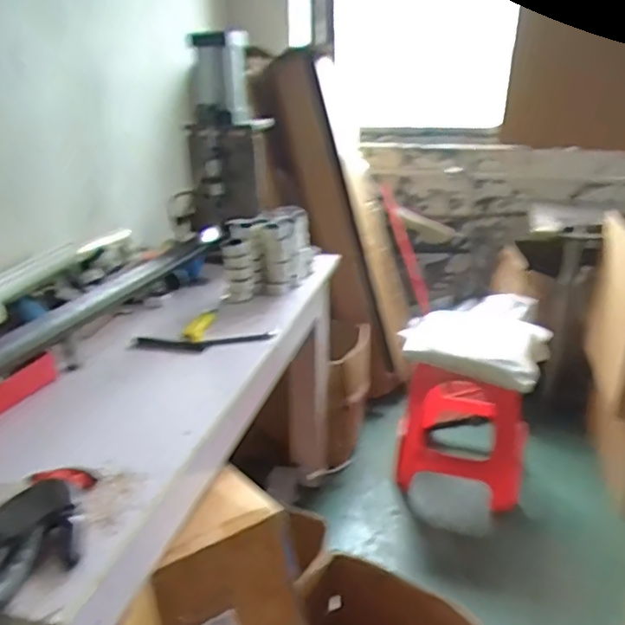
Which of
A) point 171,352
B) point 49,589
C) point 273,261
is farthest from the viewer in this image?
point 273,261

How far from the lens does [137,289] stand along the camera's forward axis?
1.303m

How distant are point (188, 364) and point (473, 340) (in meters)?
1.028

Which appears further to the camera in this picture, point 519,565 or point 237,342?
point 519,565

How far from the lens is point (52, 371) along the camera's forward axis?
1.008 m

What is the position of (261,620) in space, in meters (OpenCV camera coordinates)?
(-0.076, 0.459, 0.875)

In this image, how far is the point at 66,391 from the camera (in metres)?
0.994

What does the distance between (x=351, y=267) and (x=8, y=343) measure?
5.710ft

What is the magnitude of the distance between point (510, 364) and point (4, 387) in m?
1.293

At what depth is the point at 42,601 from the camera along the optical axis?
56.6 centimetres

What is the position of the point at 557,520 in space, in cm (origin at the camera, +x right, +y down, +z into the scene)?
(73.6, 62.4, 175.9)

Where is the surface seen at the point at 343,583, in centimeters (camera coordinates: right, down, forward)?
(6.1, 54.1, 117.0)

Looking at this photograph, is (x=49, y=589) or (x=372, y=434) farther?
(x=372, y=434)

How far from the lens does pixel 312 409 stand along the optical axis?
6.020ft

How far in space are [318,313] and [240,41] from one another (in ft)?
2.612

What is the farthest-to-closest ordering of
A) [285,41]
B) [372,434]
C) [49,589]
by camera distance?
[285,41] → [372,434] → [49,589]

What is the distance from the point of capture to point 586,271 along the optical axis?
2.360 meters

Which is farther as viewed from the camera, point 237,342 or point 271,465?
point 271,465

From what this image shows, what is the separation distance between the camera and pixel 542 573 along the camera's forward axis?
167.2cm

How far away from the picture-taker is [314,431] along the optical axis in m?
1.870

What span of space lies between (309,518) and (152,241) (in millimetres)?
1268

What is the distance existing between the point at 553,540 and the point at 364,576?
834 mm

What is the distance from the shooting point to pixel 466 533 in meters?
1.801
